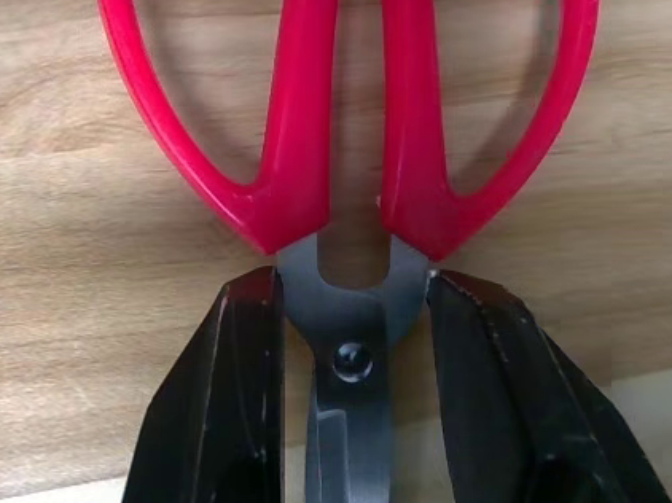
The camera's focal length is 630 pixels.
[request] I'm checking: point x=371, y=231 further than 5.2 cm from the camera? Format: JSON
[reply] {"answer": true}
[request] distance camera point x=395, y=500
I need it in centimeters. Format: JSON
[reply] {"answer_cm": 11.2}
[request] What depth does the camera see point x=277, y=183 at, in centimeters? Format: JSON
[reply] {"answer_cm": 10.3}
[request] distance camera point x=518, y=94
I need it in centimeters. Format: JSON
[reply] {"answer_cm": 11.7}
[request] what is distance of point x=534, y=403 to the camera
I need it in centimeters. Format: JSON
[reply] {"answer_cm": 7.2}
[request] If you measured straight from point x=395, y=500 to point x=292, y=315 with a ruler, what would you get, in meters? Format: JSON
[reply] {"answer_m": 0.039}
